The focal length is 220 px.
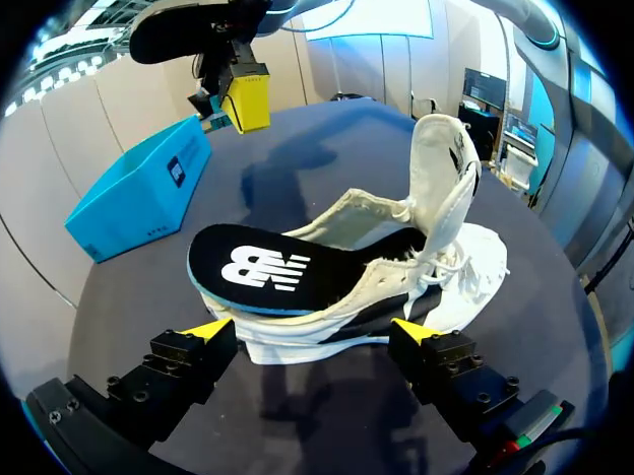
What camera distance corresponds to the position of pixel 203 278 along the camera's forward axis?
0.331 feet

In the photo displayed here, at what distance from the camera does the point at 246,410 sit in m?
0.142

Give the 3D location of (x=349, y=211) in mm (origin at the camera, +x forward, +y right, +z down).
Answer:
(144, 22, -17)

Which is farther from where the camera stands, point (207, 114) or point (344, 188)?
point (207, 114)

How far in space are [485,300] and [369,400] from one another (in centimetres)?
13.3

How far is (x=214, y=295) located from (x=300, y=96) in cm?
229.9

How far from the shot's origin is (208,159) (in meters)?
0.530

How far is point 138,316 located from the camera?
0.217 metres

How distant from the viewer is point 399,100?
5.789 ft

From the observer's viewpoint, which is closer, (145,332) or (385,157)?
(145,332)

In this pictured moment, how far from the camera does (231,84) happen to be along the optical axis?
0.109m

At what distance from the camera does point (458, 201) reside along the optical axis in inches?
2.65

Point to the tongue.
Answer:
(445, 170)

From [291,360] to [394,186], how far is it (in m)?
0.295

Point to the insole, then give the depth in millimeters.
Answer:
[257, 273], 119 millimeters

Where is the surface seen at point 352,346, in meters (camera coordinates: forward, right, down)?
(0.178, 0.033, 0.100)

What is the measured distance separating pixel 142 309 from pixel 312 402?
266 millimetres

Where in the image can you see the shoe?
(438, 281)

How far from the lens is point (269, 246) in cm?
13.7

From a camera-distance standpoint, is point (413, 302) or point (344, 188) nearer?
point (413, 302)
